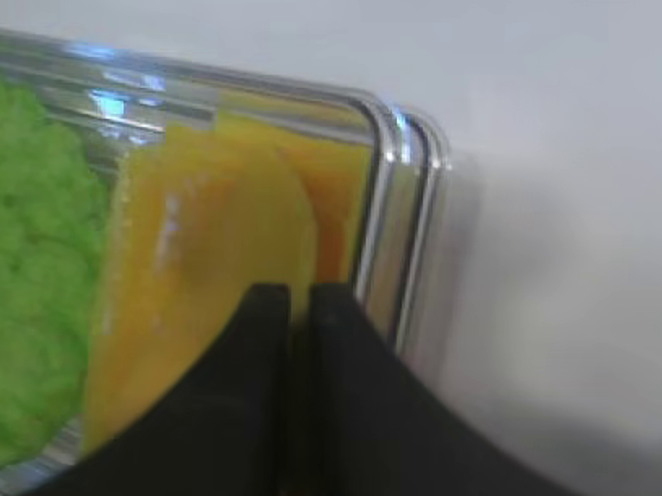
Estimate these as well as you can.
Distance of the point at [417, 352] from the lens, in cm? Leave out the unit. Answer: 20.1
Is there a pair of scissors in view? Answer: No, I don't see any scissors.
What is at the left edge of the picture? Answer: It's something bright green with a bumpy surface, perhaps lettuce.
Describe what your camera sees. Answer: Dark gripper fingers are over a clear container holding flat yellow-orange pieces and something bumpy and bright green, on a pale surface.
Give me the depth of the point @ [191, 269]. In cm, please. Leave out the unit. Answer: 16.6
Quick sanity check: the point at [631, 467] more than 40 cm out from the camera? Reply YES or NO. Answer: NO
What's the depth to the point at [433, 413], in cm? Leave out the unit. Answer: 8.3
